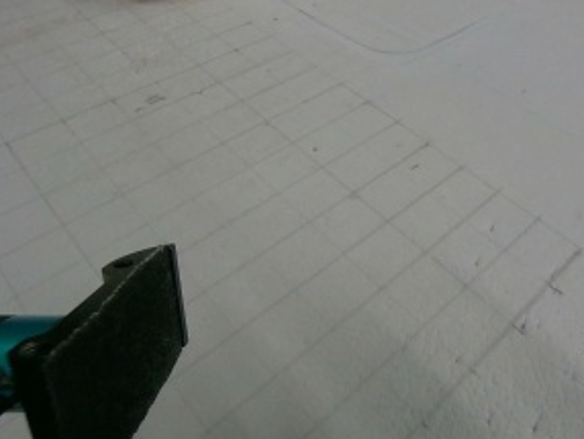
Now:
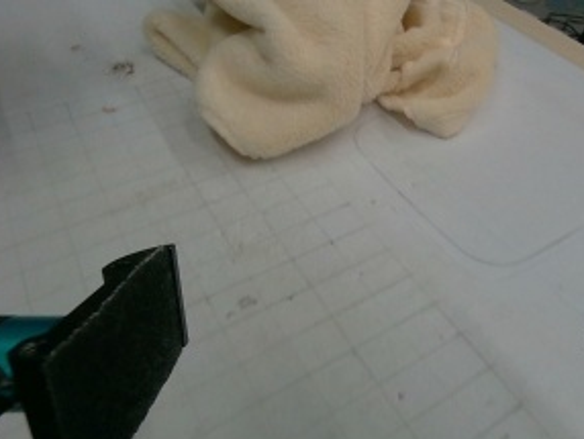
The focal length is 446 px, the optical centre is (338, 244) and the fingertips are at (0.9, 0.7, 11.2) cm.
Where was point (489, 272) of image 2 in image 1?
[391, 58]
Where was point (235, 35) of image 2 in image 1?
out of view
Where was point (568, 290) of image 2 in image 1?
[466, 67]
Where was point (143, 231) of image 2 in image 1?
[37, 57]
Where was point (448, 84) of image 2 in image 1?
out of view
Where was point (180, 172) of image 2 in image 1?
[71, 11]
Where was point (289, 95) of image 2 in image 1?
out of view
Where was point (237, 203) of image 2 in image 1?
[136, 30]
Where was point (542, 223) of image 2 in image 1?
[437, 23]
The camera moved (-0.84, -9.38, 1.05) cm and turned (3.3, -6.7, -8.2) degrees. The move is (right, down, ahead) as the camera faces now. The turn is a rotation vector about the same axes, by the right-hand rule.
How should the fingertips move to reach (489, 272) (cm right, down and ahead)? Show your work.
In image 1: (391, 58)
Lens distortion: small
With the camera's turn undone = (391, 58) rotated by (-3.3, 6.7, 8.2) degrees = (467, 96)
Parallax in y = 96 − 272 = -176 px
Pixels from centre = 96 − 244 = -148 px
Depth = (focal length × move down − pixels from centre × move ahead) ÷ parallax = (446 × (-9.38) − (-148) × 1.05) ÷ (-176) = (-4183.48 − (-155.4)) ÷ (-176) = -4028.08 ÷ (-176) = 22.9 cm
Right of the camera = (x − centre x) × depth ÷ focal length = (489 − 338) × 22.9 ÷ 446 = 7.8 cm
Down from the camera = (y − centre y) × depth ÷ focal length = (272 − 244) × 22.9 ÷ 446 = 1.4 cm
From the fingertips = (right, down, depth) − fingertips = (7.8, 1.4, 22.9) − (0.9, 0.7, 11.2) = (6.9, 0.7, 11.7) cm
Between the fingers? no
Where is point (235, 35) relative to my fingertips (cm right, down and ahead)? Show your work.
In image 1: out of view, so can't triangulate
Estimated depth ≈ 27.7 cm
Right of the camera = (x − centre x) × depth ÷ focal length = (235 − 338) × 27.7 ÷ 446 = -6.4 cm
Down from the camera = (y − centre y) × depth ÷ focal length = (35 − 244) × 27.7 ÷ 446 = -13.0 cm
From the fingertips = (right, down, depth) − fingertips = (-6.4, -13.0, 27.7) − (0.9, 0.7, 11.2) = (-7.3, -13.7, 16.5) cm
Between the fingers? no
